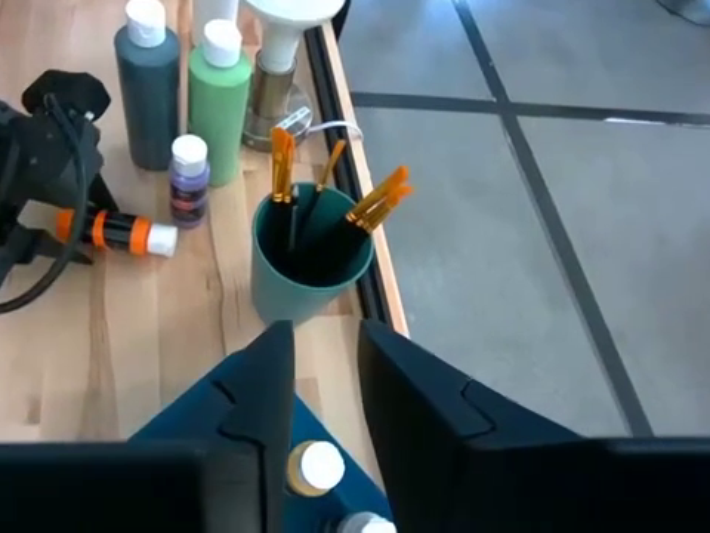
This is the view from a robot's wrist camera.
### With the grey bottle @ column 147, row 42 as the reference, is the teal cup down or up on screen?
down

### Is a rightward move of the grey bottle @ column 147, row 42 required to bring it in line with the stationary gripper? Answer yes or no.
yes

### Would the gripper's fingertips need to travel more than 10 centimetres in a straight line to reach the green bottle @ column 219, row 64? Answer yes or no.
yes

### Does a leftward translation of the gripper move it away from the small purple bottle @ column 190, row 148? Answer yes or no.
no

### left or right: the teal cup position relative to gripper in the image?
left

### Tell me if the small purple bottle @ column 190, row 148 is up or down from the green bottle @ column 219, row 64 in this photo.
down

